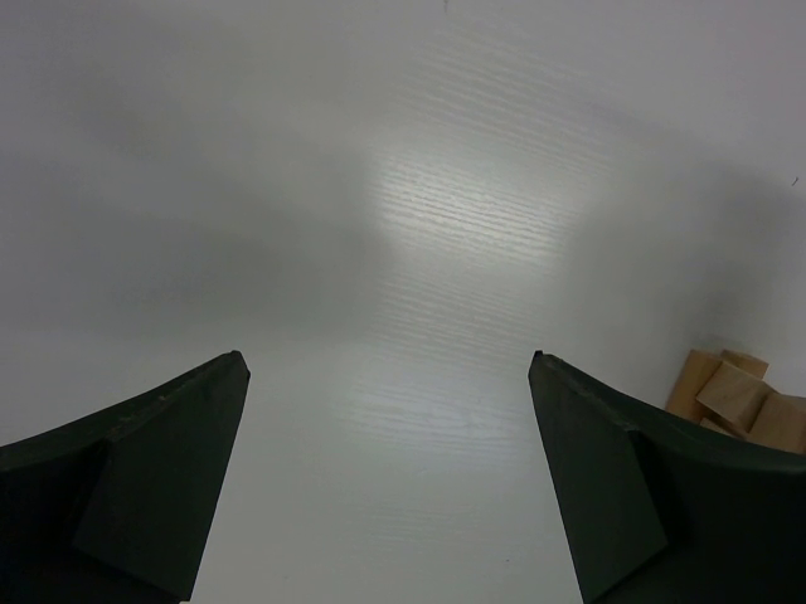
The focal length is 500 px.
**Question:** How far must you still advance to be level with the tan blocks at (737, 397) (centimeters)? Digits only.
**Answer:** 6.1

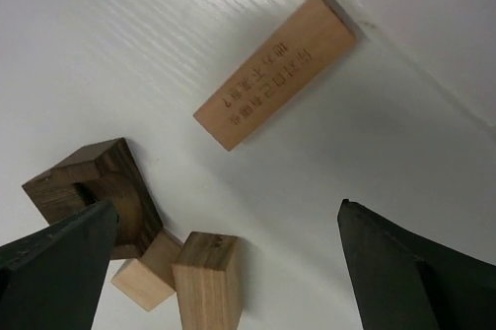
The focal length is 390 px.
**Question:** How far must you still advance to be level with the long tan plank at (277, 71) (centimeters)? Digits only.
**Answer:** 5.0

